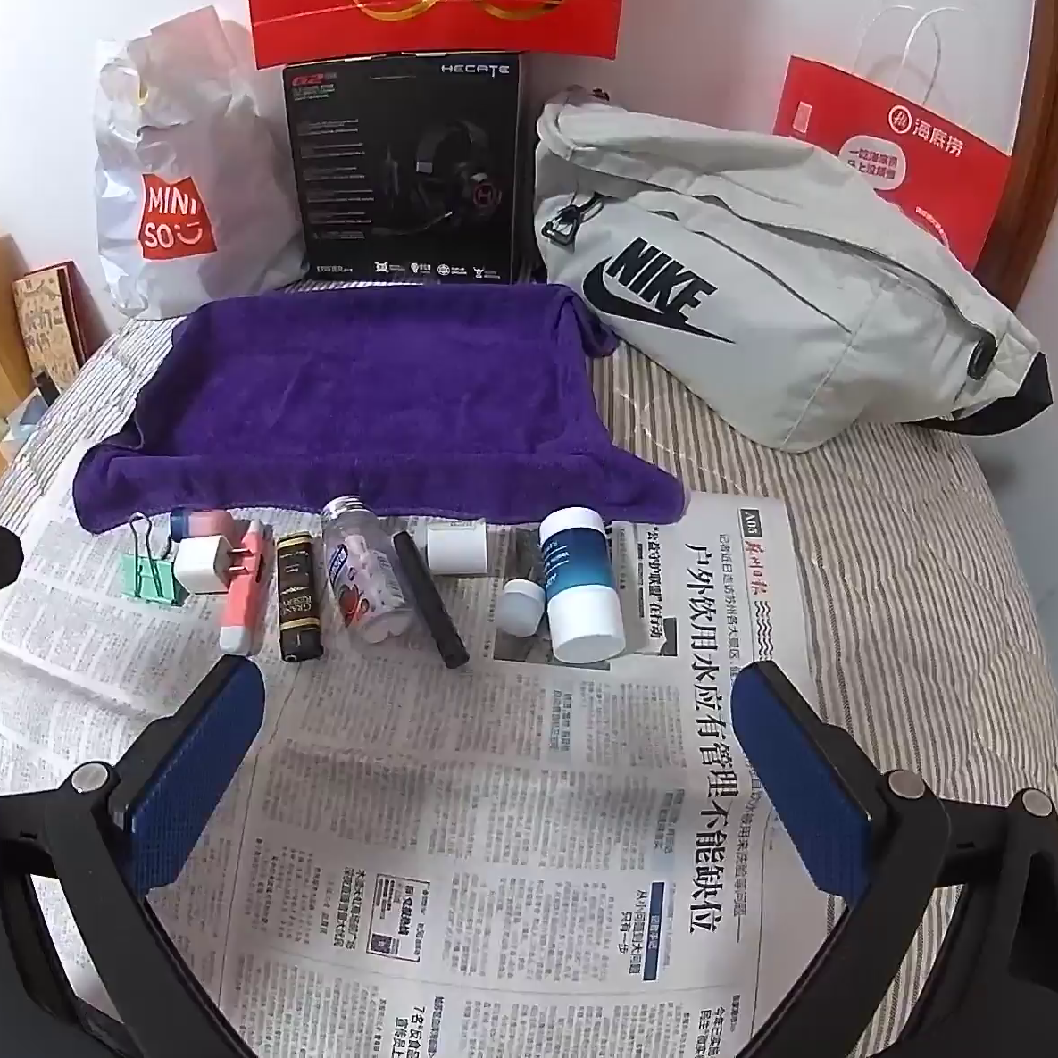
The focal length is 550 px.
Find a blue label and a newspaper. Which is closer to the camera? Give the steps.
Blue label: pixel (574, 556), depth ~ 27.1 cm
Newspaper: pixel (514, 854), depth ~ 20.2 cm
Compare the depths: 20.2 < 27.1
Closer to the camera: newspaper
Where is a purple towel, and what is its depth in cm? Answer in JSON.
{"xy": [415, 398], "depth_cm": 39.0}
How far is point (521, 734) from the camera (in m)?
0.243
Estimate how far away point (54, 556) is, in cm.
29.6
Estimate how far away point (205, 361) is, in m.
0.413
